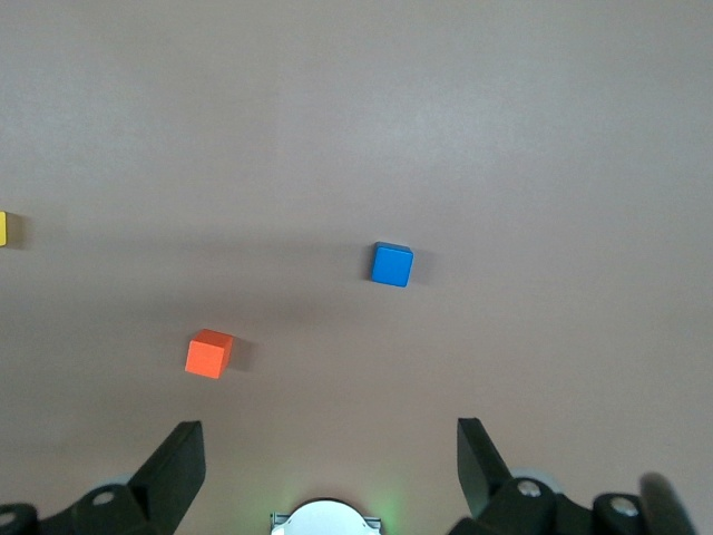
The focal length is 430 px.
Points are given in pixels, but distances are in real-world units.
Question: Report the point-to-point distance between the point at (280,434) and the point at (354,511). No need to be exact. Say it as you would aloud.
Answer: Nineteen centimetres

Question: From this vantage point, how far off is the point at (354,511)? No need to be exact. Say it as you would aloud.
Answer: Seventy-two centimetres

Question: Give me the range from the camera to the point at (80,402). No need to be exact. Say it as you would aloud.
Answer: Sixty-nine centimetres

Question: Work out how far the point at (431,451) is from the point at (544,504). No need to be exact. Say it as you would aloud.
Answer: Sixty-six centimetres

Question: What's the distance to the point at (280,434) from the camera position? No need to be exact. Say it as you would aloud.
Answer: Seventy centimetres

Question: What depth does the camera see the point at (41,395) at? No need to be exact. Say it as you would aloud.
Answer: Sixty-nine centimetres

